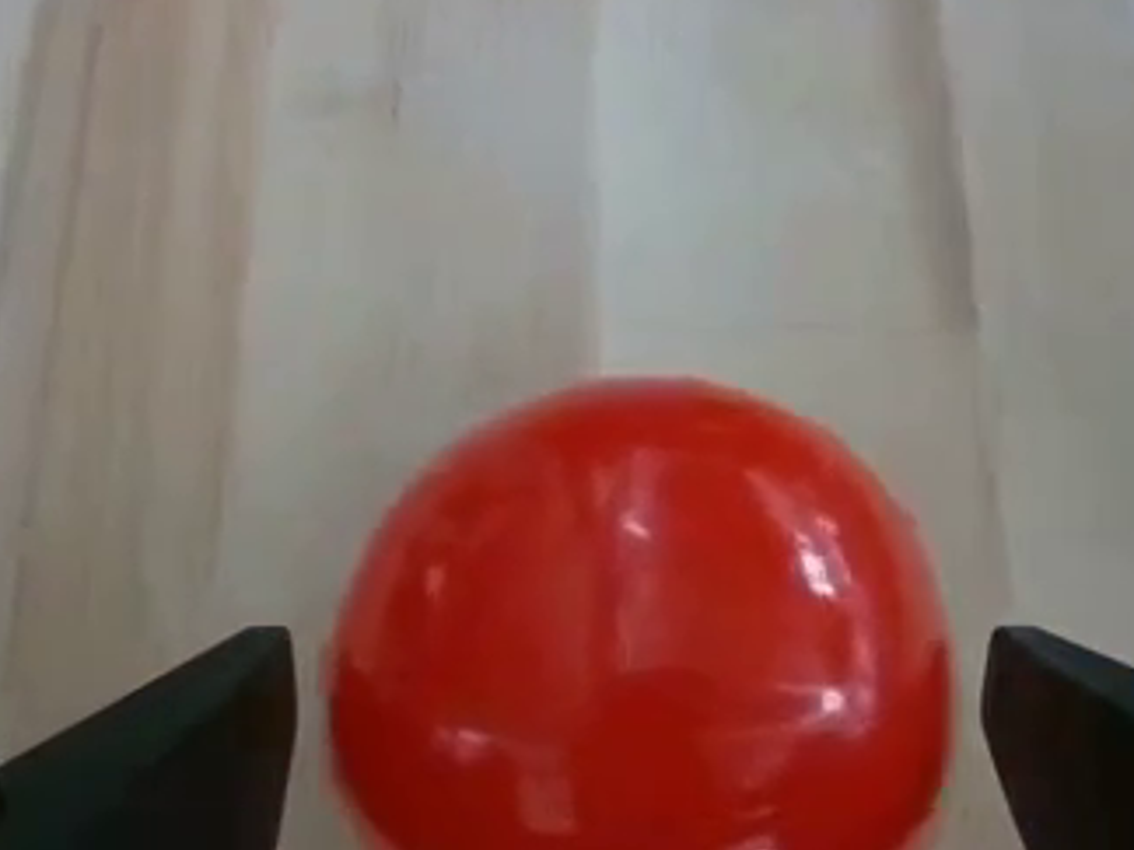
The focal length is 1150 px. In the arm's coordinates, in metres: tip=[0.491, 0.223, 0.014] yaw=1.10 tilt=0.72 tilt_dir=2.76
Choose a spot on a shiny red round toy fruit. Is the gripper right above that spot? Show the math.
Shiny red round toy fruit: at (645, 666)
Where the gripper would land: (677, 677)
Gap right in the image ≈ -0.003 m
Gap up in the image ≈ -0.004 m
Image right, in the arm's axes = (cos(yaw), sin(yaw)) = (cos(1.10), sin(1.10)) = (0.454, 0.891)
Image up, in the arm's axes = (-sin(yaw), cos(yaw)) = (-0.891, 0.454)
Move = gap right × image right + gap up × image up = -0.003 × (0.454, 0.891) + (-0.004) × (-0.891, 0.454) = (0.002, -0.004) m
Target = tip + move = (0.491, 0.223) + (0.002, -0.004) = (0.493, 0.219) m
Distance to move = √(0.002² + (-0.004)²) = 0.004 m
Lined up (within 0.02 m)? 0.004 < 0.02, so yes
